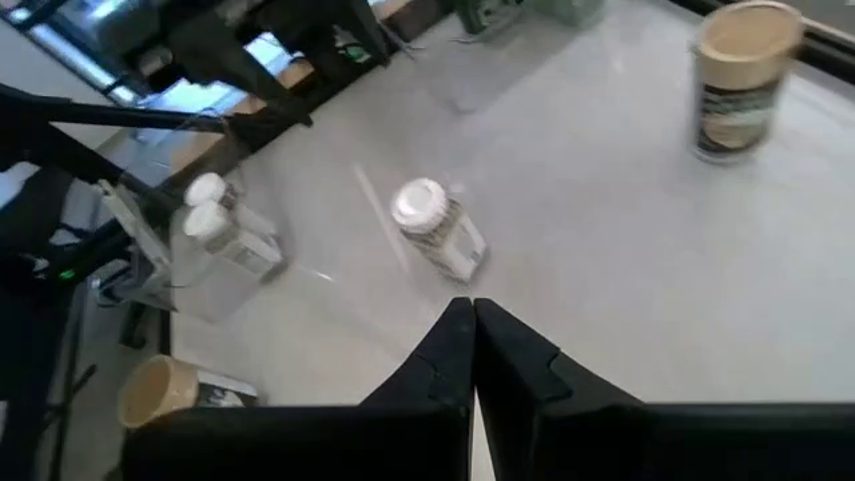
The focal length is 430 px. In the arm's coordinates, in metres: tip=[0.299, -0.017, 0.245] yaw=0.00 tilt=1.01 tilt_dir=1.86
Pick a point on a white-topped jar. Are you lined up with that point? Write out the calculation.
White-topped jar: at (432, 219)
Spot straight below the gripper: (595, 451)
Offset right in the image ≈ -0.075 m
Offset up in the image ≈ 0.151 m
Image right, in the arm's axes = (cos(yaw), sin(yaw)) = (cos(0.00), sin(0.00)) = (1.000, 0.000)
Image up, in the arm's axes = (-sin(yaw), cos(yaw)) = (0.000, 1.000)
Move = offset right * image right + offset up * image up = -0.075 * (1.000, 0.000) + 0.151 * (0.000, 1.000) = (-0.075, 0.151) m
Target = tip + move = (0.299, -0.017) + (-0.075, 0.151) = (0.224, 0.134) m
Distance to move = sqrt((-0.075)^2 + 0.151^2) = 0.169 m
Lined up (within 0.02 m)? 0.169 >= 0.02, so no
